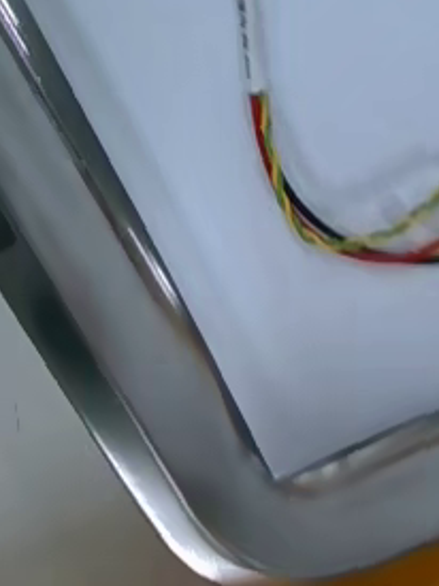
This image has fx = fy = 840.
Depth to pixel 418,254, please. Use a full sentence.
Pixel 418,254 is at a depth of 190 mm.

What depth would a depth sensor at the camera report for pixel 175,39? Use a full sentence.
Pixel 175,39 has a depth from the camera of 179 mm.

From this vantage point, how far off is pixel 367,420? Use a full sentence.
In this image, the depth of pixel 367,420 is roughly 206 mm.

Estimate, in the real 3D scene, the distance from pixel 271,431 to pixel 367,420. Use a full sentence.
A straight line from pixel 271,431 to pixel 367,420 would be 24 mm long.

